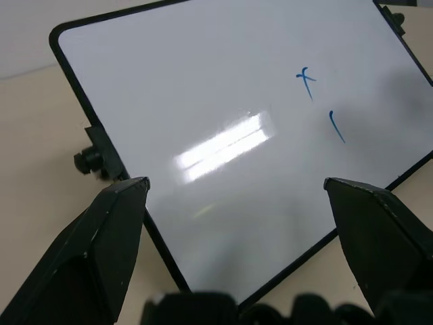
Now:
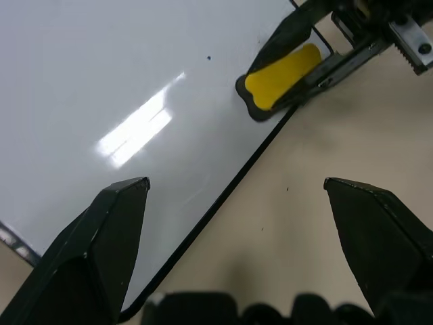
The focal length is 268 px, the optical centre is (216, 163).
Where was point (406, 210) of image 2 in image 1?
on the gripper
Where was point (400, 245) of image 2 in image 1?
on the gripper
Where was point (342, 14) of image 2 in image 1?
out of view
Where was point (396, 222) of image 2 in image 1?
on the gripper
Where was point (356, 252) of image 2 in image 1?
on the gripper
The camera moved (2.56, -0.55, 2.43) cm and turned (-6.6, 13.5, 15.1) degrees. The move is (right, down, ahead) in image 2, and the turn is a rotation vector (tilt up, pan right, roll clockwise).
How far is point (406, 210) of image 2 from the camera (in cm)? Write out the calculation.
In image 1: it moves with the camera, so can't triangulate
Depth by eye ≈ 6.9 cm
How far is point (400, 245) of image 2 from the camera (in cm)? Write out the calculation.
In image 1: it moves with the camera, so can't triangulate
Depth by eye ≈ 6.4 cm
